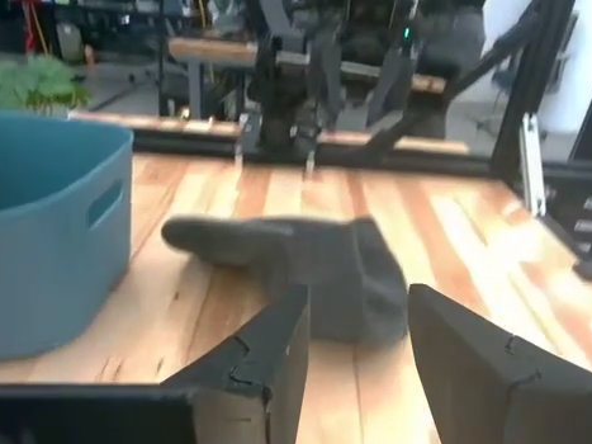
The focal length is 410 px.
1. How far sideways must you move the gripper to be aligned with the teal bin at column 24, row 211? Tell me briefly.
Best guess: 0.178m left.
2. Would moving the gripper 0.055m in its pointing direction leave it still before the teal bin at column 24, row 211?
yes
